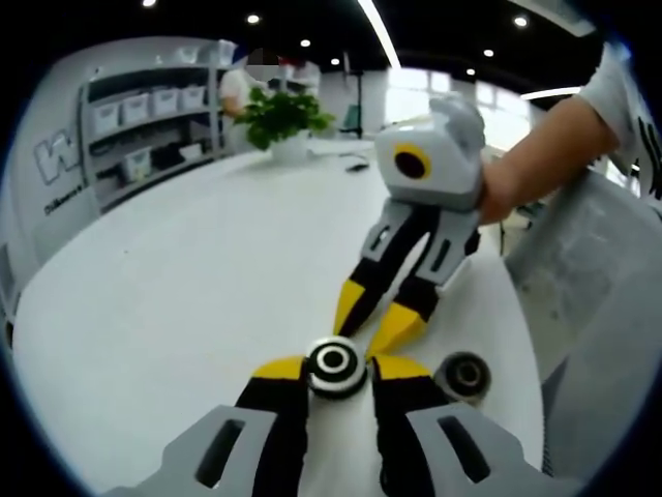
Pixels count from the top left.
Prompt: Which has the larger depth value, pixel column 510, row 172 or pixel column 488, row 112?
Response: Pixel column 488, row 112.

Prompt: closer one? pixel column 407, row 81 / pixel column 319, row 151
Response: Pixel column 319, row 151.

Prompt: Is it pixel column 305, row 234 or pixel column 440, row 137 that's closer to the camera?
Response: Pixel column 440, row 137.

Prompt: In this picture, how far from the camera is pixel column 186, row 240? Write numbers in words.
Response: Two hundred ninety millimetres.

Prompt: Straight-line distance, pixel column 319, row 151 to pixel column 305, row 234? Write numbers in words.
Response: Eight hundred sixty-one millimetres.

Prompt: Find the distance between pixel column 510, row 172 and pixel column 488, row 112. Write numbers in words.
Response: Four thousand seven hundred eighty-eight millimetres.

